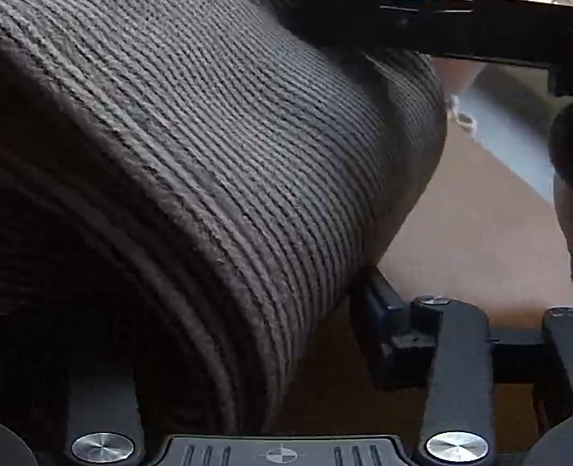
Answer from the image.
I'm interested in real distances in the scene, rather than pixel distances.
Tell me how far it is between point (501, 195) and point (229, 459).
0.310 meters
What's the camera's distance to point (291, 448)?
0.068 meters
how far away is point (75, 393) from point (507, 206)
0.304 meters
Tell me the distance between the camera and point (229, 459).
0.066 meters
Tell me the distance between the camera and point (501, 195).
0.342 meters
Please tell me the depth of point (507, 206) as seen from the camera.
0.335 meters
